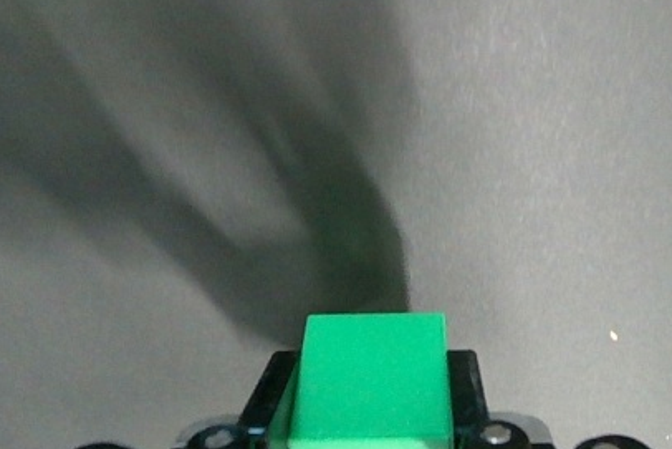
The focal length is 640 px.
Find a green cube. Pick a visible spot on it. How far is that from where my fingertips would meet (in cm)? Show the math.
Where the fingertips would meet: at (375, 415), depth ≈ 16.4 cm
Green cube: at (371, 431), depth ≈ 12.9 cm
Ahead = object depth - fingertip depth = 12.9 - 16.4 = -3.5 cm
Right of the fingertips ≈ 0.1 cm
Down from the fingertips ≈ -1.0 cm
Total distance = sqrt(ahead^2 + right^2 + down^2) = sqrt((-3.5)^2 + 0.1^2 + (-1.0)^2) = 3.6 cm
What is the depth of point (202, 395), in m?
0.195
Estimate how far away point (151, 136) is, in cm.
14.8
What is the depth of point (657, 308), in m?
0.214
